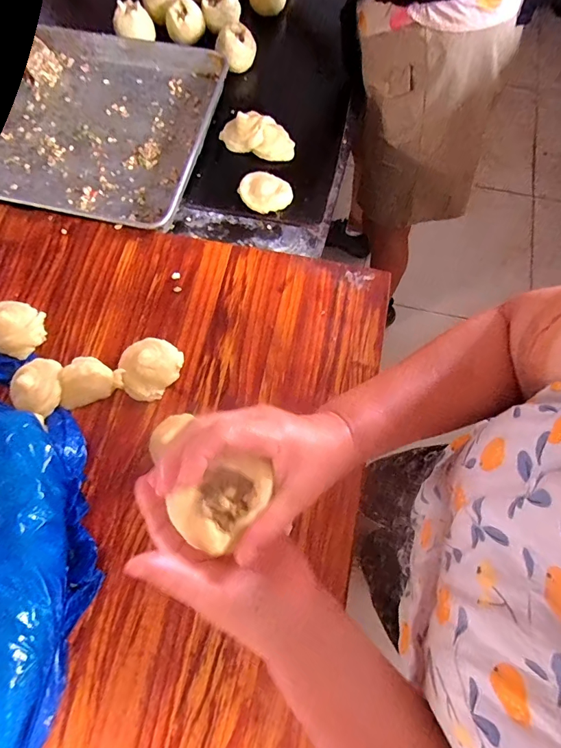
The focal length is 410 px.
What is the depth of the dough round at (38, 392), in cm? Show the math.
Endpoints: (41, 358), (41, 418)
Real size ≈ 8.3 cm
Size in pixels = 418 − 358 = 60 px
Distance from the camera = focal length × real size / size in pixels = 410 × 8.3 / 60 = 56.7 cm
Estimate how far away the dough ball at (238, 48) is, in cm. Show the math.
Endpoints: (235, 22), (235, 74)
Real size ≈ 9.8 cm
Size in pixels = 74 − 22 = 52 px
Distance from the camera = focal length × real size / size in pixels = 410 × 9.8 / 52 = 77.3 cm
